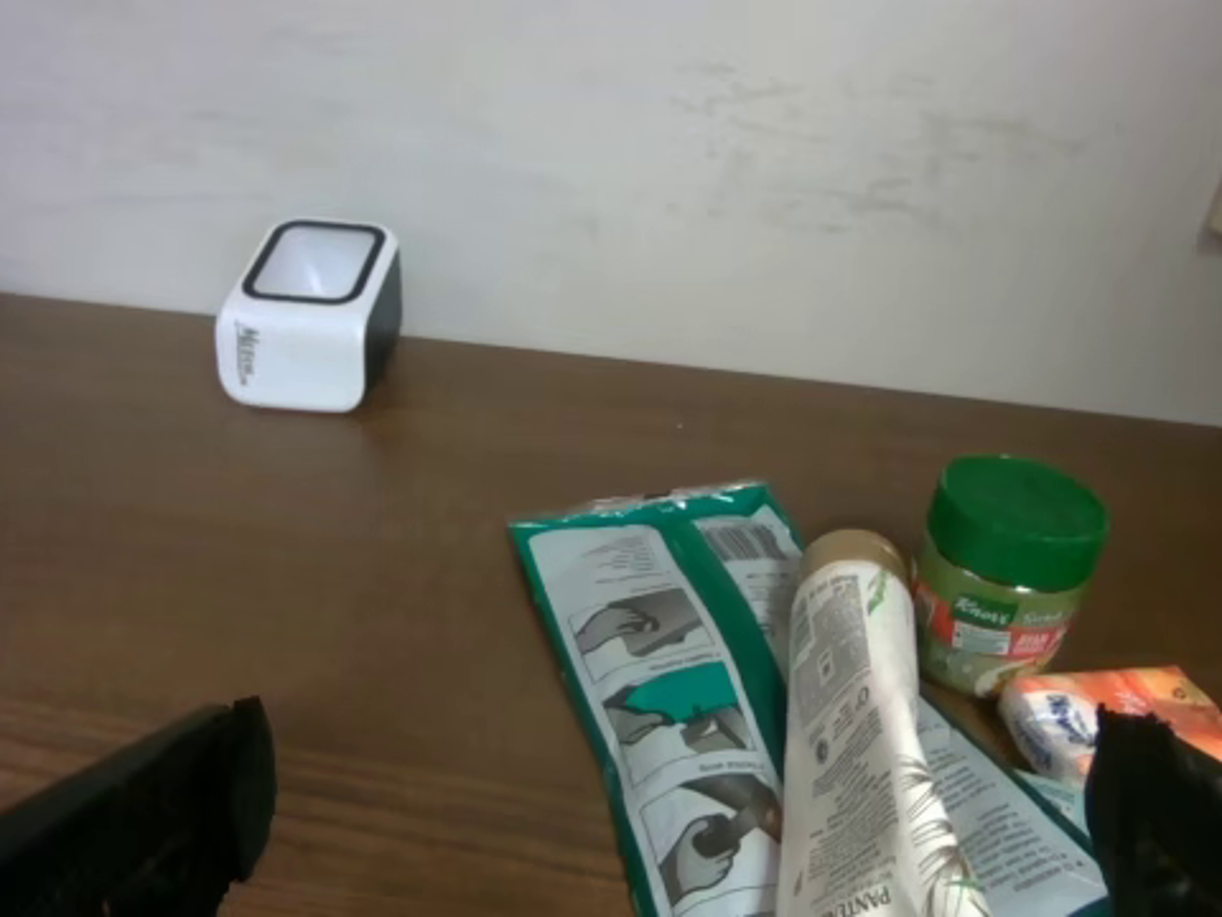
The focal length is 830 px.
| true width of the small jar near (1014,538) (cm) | 6.2 |
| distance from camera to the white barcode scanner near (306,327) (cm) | 49.0 |
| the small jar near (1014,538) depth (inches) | 12.0 |
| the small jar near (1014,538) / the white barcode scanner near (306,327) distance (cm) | 40.2 |
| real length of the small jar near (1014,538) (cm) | 9.9 |
